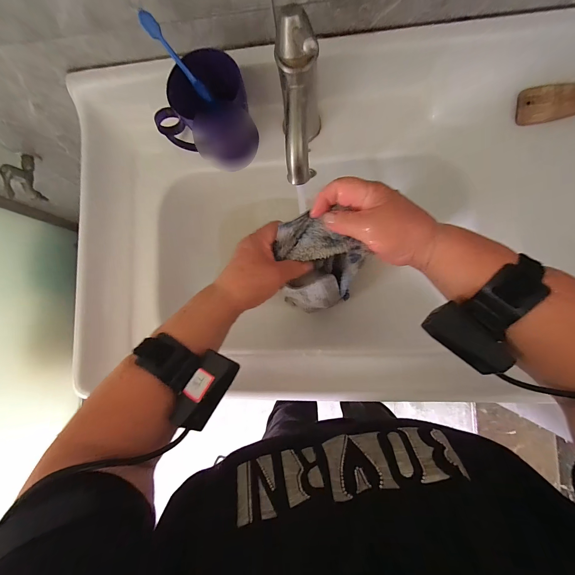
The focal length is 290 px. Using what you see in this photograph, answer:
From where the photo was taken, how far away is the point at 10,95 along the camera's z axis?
45.3cm

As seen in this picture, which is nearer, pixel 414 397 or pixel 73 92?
pixel 414 397

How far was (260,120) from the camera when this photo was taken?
46.0 cm

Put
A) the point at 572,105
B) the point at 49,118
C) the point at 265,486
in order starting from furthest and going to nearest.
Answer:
the point at 49,118, the point at 572,105, the point at 265,486

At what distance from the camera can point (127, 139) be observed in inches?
17.50

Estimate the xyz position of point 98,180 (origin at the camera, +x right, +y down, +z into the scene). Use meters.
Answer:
(-0.292, -0.165, 0.440)

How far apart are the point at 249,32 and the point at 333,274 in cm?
31.8

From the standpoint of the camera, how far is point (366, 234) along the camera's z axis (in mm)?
277

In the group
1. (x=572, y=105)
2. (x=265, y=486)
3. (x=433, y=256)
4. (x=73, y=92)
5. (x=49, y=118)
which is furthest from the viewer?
(x=49, y=118)

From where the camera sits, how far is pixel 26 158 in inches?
25.17

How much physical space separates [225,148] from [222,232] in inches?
5.45

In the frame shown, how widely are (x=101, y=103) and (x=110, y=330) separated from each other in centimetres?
33.6

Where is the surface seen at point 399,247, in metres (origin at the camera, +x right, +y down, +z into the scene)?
(0.105, -0.038, 0.267)

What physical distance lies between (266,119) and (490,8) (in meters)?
0.302

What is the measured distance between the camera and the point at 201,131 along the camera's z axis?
394mm

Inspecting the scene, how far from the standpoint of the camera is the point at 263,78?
1.390 ft

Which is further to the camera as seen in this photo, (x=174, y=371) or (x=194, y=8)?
(x=194, y=8)

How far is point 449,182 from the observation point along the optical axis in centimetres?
42.3

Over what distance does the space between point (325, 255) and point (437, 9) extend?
0.313m

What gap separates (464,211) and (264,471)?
0.430 metres

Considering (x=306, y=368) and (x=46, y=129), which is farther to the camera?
(x=46, y=129)

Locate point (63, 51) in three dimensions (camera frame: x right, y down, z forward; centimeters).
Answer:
(-29.6, -31.1, 37.6)

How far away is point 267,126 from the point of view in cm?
46.8
